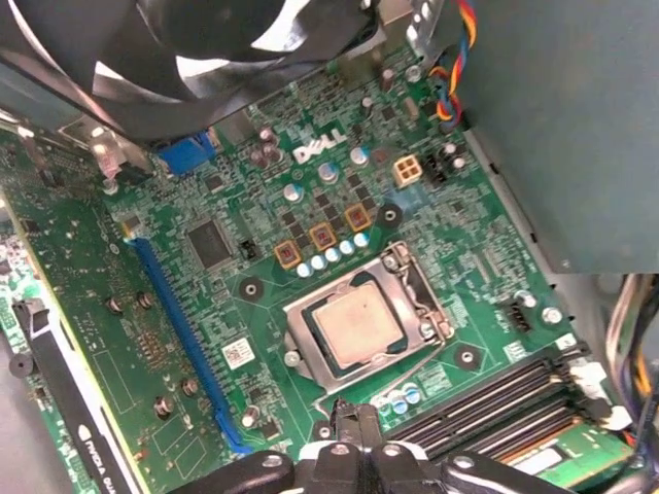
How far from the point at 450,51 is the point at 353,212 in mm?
85

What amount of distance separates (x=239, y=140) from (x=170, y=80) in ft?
0.222

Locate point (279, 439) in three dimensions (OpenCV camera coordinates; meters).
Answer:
(-0.024, 0.088, 0.190)

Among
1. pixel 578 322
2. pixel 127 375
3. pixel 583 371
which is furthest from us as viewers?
pixel 578 322

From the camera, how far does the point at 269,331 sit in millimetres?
194

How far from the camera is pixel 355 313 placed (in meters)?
0.186

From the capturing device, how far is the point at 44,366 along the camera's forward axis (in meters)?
0.126

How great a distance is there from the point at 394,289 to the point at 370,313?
0.052ft

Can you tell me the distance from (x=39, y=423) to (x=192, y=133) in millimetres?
165

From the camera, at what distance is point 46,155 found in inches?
6.23

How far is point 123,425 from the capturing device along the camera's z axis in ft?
0.408

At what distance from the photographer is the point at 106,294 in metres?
0.149

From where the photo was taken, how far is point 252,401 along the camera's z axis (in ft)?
0.629

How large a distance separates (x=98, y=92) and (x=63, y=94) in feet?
0.053

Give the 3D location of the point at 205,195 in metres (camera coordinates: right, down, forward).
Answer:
(-0.061, -0.028, 0.199)

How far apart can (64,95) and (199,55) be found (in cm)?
3.5

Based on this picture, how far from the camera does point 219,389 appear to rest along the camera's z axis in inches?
7.50

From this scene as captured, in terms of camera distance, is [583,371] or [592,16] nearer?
[592,16]

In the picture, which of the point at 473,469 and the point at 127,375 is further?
the point at 127,375

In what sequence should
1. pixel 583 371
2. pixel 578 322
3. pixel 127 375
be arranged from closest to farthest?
1. pixel 127 375
2. pixel 583 371
3. pixel 578 322

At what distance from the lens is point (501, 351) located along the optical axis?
18.9 cm

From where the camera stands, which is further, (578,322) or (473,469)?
(578,322)

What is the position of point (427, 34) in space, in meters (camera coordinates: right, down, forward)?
(0.047, -0.104, 0.194)
